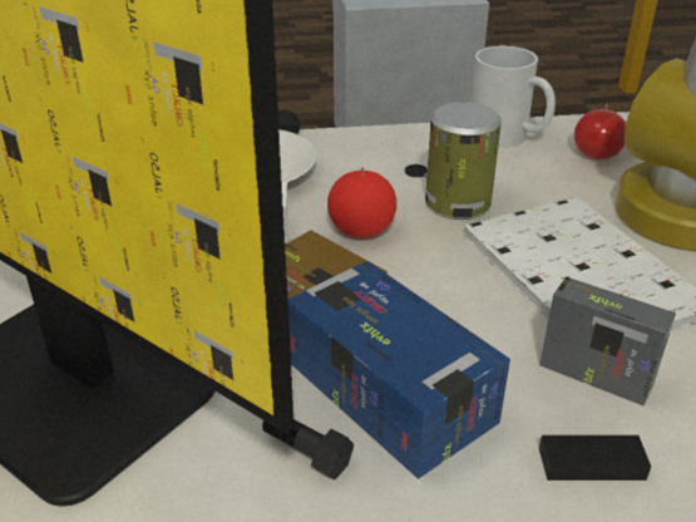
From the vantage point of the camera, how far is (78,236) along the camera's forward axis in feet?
1.718

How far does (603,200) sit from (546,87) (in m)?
0.156

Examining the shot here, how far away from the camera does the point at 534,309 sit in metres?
0.765

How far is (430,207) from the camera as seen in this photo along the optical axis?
90.0 centimetres

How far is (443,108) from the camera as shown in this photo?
0.867 metres

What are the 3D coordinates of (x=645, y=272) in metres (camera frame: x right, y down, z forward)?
(0.287, 0.012, 0.789)

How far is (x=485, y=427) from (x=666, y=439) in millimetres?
140

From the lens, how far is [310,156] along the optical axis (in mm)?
967

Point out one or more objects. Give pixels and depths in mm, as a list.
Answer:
- bolt (317,447): 587 mm
- can (462,159): 844 mm
- block (593,457): 599 mm
- box (606,339): 650 mm

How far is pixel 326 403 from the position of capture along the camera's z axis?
0.663 m

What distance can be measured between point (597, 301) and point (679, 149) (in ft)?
0.826

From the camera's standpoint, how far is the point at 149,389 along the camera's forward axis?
660 millimetres

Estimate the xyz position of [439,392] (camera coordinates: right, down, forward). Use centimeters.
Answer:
(6.5, 9.4, 57.6)

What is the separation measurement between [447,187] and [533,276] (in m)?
0.146

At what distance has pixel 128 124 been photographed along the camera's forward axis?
1.403 feet
